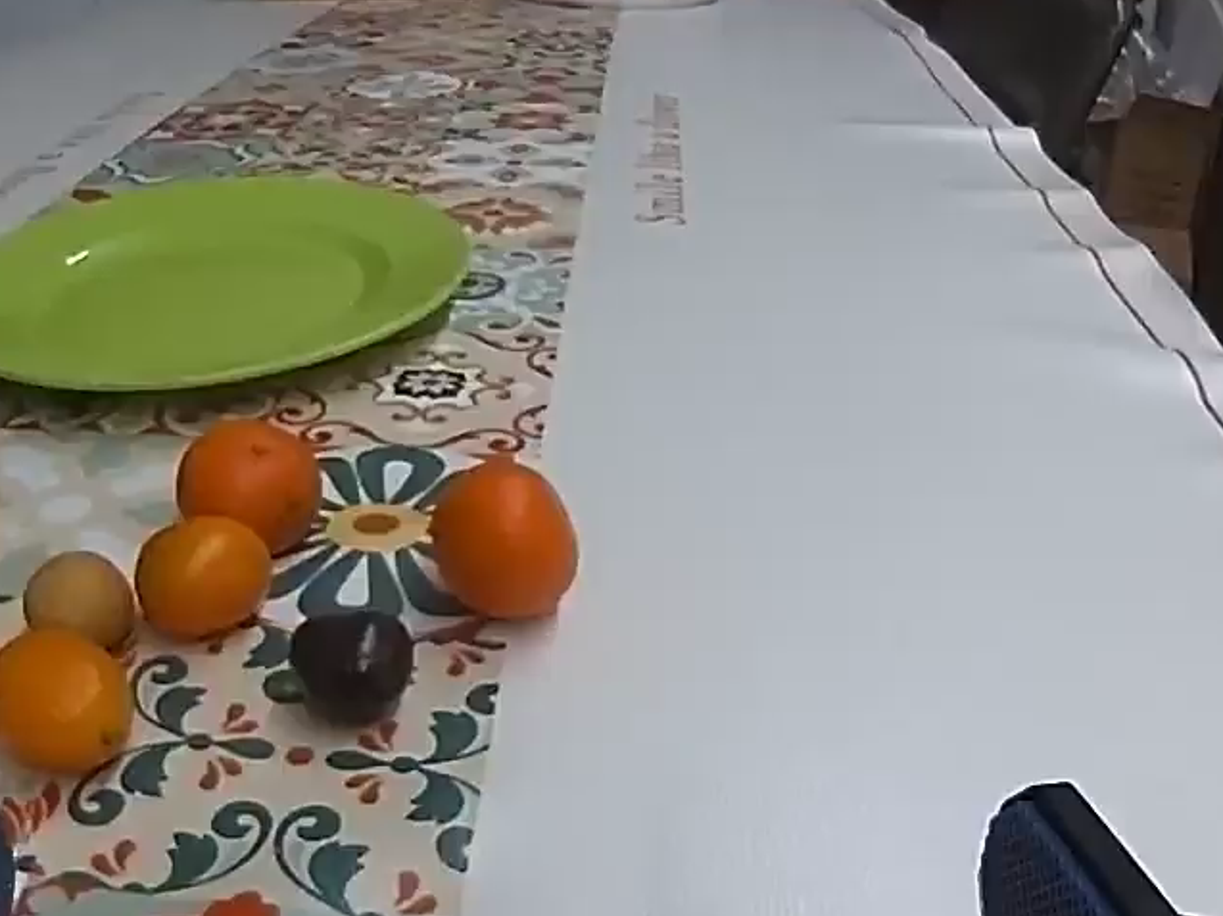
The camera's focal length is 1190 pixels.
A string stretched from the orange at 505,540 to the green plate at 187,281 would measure 10.2 inches.
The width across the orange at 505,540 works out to 1.3 inches.
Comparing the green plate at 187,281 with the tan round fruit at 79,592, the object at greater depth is the green plate.
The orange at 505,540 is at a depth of 11.2 inches.
